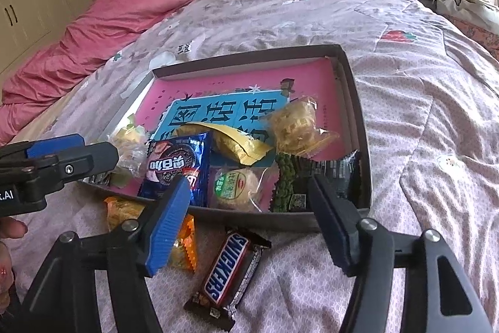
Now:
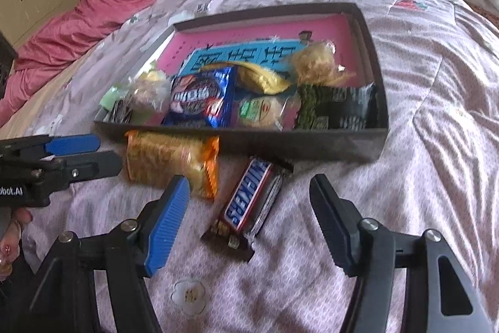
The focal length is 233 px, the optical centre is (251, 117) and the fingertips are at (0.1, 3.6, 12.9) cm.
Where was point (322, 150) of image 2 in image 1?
[300, 227]
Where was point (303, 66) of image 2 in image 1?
[282, 130]
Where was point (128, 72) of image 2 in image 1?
[108, 124]
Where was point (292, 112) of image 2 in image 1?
[270, 185]
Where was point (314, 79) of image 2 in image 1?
[293, 145]
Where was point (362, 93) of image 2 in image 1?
[344, 165]
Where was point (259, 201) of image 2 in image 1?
[237, 278]
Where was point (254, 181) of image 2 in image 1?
[231, 258]
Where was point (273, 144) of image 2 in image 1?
[249, 222]
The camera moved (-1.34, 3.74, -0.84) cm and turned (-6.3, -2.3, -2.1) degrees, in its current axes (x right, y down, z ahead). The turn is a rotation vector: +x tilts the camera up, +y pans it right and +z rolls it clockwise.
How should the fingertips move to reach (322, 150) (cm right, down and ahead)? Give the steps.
In image 1: (300, 227)
Lens distortion: too large to triangulate
Depth ≈ 16.3 cm
Right of the camera ≈ 5.2 cm
Down from the camera ≈ 2.4 cm
Offset = (right, down, depth) - fingertips = (5.2, 2.4, 16.3) - (0.1, 3.6, 12.9) = (5.1, -1.2, 3.4) cm
Between the fingers? no
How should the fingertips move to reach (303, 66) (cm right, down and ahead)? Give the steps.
In image 1: (282, 130)
Lens distortion: small
Without the rotation = (282, 130) rotated by (6.3, 2.3, 2.1) degrees = (292, 106)
Disparity in y = 106 - 66 = 40 px
Pixels from centre = 106 - 117 = -11 px
Depth = (focal length * move down - pixels from centre * move ahead) / disparity = (233 * 3.74 - (-11) * (-0.84)) / 40 = (871.42 - 9.24) / 40 = 862.18 / 40 = 21.6 cm
Right of the camera ≈ 5.1 cm
Down from the camera ≈ -5.0 cm
Offset = (right, down, depth) - fingertips = (5.1, -5.0, 21.6) - (0.1, 3.6, 12.9) = (5.0, -8.6, 8.7) cm
Between the fingers? no
